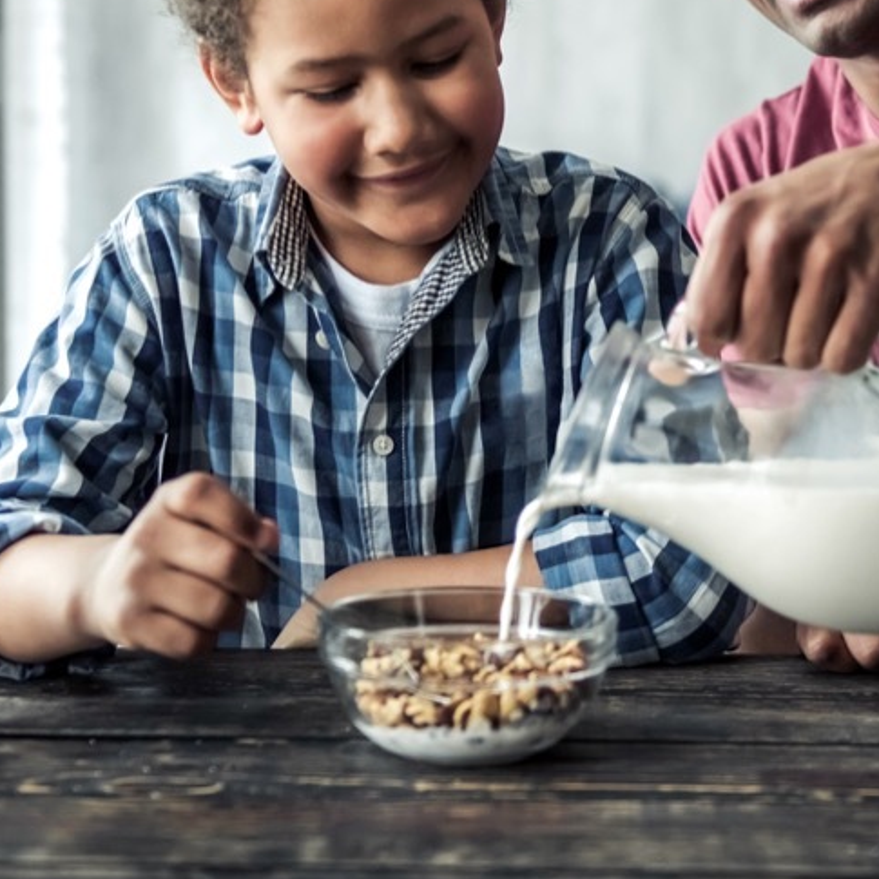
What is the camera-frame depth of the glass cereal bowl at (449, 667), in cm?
99.3
